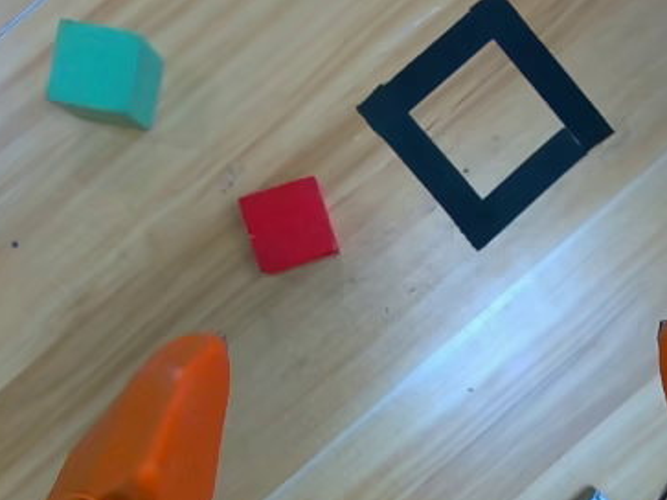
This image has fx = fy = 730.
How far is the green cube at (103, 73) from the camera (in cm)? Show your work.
Physical span ≈ 5.0 cm
Opposite edges: (55, 65), (158, 83)
Span in the image = √((158 - 55)² + (83 - 65)²) = 105 px
Depth = focal length · physical span / span in the image = 730 · 5.0 / 105 = 34.8 cm
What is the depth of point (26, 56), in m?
0.386
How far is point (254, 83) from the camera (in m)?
0.392
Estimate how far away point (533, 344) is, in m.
0.404
